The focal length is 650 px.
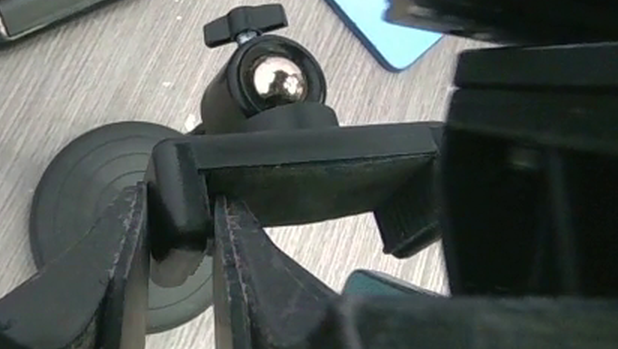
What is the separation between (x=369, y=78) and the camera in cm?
43.1

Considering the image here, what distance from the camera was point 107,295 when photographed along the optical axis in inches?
3.26

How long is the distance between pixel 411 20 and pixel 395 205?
0.284 ft

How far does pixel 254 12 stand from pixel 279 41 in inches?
0.54

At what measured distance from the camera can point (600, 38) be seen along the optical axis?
0.08 metres

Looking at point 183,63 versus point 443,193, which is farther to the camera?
point 183,63

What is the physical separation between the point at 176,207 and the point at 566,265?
0.08 m

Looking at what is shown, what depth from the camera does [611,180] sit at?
0.07 meters

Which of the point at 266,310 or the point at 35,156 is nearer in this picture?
the point at 266,310

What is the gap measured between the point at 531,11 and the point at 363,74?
0.35 metres

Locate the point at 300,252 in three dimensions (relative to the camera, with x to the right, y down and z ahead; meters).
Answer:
(-0.006, 0.044, 0.382)

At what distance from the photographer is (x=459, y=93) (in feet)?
0.29

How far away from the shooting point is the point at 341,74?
423 millimetres

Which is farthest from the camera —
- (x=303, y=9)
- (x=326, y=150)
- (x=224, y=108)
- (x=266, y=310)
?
(x=303, y=9)

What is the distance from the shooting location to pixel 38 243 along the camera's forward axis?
1.029 ft

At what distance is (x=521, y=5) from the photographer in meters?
0.08

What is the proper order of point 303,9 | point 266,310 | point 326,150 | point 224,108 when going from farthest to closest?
1. point 303,9
2. point 224,108
3. point 326,150
4. point 266,310

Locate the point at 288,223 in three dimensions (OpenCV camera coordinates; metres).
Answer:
(-0.005, 0.012, 0.160)

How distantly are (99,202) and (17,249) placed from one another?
0.05 metres

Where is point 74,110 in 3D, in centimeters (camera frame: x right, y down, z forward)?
(-13.0, -3.5, 34.2)

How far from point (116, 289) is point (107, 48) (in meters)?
0.30

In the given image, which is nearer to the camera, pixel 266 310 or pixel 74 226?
pixel 266 310

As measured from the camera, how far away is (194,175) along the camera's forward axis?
13.3cm
